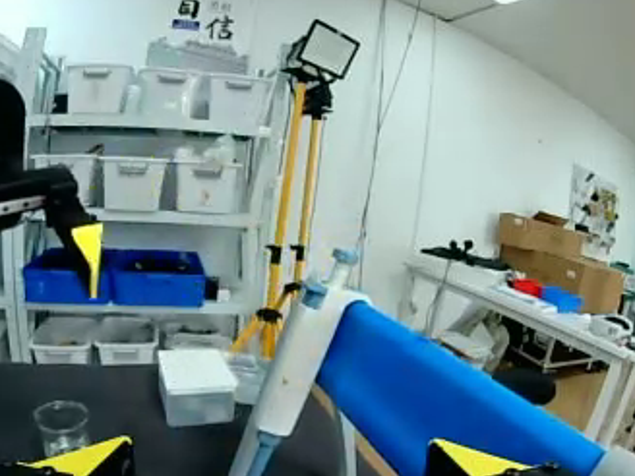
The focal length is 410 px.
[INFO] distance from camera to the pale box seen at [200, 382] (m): 0.572
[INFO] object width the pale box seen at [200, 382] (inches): 4.4
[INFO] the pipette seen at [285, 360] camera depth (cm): 28.6
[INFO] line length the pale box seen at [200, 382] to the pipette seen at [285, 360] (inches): 12.6
